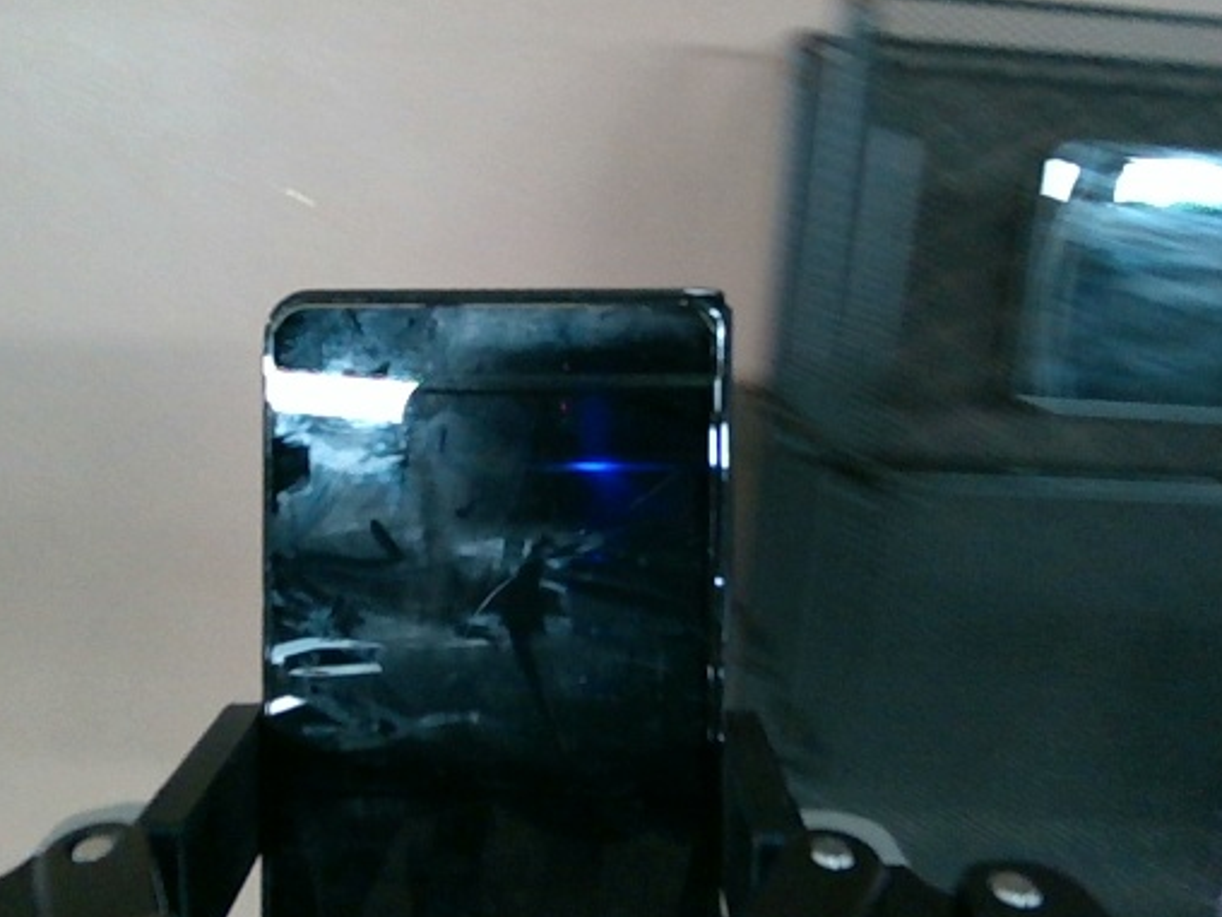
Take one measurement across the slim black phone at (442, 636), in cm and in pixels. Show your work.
Actual span: about 7.3 cm
Endpoints: (265, 636), (720, 636)
Span in the image = 720 - 265 = 455 px
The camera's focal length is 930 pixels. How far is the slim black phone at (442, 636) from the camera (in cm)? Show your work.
Depth = focal length * actual span / span in the image = 930 * 7.3 / 455 = 14.9 cm
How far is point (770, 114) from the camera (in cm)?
35.8
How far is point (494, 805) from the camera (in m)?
0.151
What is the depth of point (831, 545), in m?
0.387
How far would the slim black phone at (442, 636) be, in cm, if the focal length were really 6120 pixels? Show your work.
Depth = focal length * actual span / span in the image = 6120 * 7.3 / 455 = 98.2 cm
